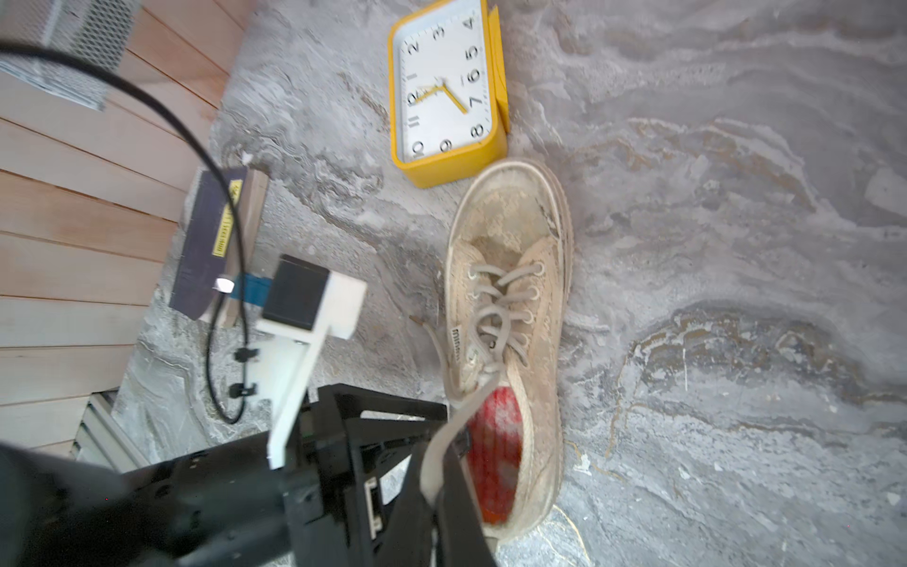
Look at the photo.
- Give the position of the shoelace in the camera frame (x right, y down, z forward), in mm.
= (35, 35, 206)
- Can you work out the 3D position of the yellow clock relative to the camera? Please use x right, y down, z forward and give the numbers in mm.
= (10, -189, 289)
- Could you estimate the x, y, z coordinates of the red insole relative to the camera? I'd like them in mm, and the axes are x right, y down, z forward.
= (35, 77, 180)
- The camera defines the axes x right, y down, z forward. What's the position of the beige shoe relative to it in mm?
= (36, 0, 220)
